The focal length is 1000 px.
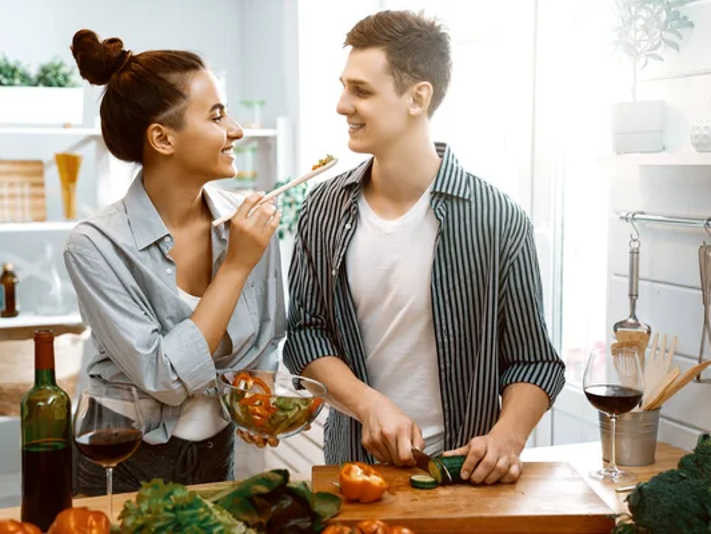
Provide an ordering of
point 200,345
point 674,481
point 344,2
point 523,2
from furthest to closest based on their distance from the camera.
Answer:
1. point 344,2
2. point 523,2
3. point 200,345
4. point 674,481

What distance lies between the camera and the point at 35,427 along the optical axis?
1557 mm

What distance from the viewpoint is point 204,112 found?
205 centimetres

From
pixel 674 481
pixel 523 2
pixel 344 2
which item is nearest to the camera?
pixel 674 481

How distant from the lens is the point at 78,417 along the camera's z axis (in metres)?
1.49

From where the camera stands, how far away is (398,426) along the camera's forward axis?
1.84 meters

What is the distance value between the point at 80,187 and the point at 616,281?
2.90m

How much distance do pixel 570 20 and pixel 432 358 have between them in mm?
1352

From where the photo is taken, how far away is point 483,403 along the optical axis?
6.76 ft

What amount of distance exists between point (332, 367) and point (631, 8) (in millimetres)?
1118

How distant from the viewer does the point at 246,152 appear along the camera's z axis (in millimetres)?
4541

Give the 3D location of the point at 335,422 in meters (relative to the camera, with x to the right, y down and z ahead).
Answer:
(-0.04, 0.35, 2.23)

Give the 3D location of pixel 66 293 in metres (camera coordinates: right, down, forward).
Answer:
(-1.23, 0.11, 4.24)

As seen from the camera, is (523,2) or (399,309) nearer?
(399,309)

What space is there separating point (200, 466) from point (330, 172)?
93.6 inches

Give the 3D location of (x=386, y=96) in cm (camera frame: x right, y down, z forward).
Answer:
(6, -35, 204)

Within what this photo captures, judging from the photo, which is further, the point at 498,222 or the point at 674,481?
the point at 498,222

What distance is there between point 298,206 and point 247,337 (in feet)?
7.09

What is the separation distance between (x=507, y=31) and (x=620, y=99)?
0.85m

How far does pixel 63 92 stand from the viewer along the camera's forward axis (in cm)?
400

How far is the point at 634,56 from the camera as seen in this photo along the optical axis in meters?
2.35

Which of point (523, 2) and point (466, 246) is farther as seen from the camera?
point (523, 2)

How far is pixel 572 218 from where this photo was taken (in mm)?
3009
